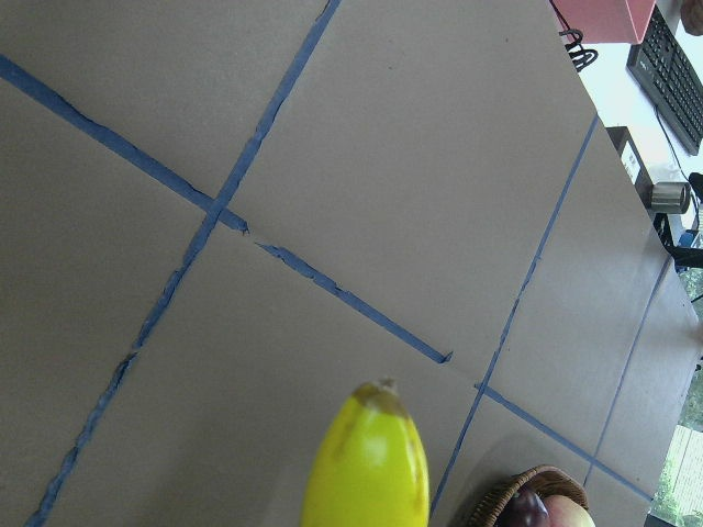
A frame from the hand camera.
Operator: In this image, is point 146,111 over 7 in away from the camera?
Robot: yes
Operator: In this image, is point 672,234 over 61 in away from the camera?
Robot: no
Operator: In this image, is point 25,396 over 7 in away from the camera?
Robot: yes
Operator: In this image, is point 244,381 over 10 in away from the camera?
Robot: yes
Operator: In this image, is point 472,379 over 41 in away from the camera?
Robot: no
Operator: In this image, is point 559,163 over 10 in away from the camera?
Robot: yes
